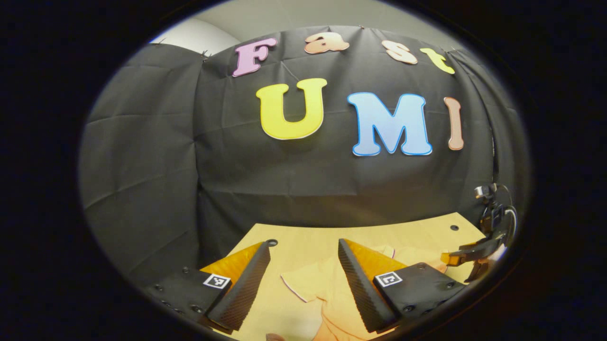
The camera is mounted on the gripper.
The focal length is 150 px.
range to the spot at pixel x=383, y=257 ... 9.2 centimeters
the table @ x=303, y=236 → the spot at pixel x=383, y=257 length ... 61.3 centimeters
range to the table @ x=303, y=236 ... 64.6 centimeters
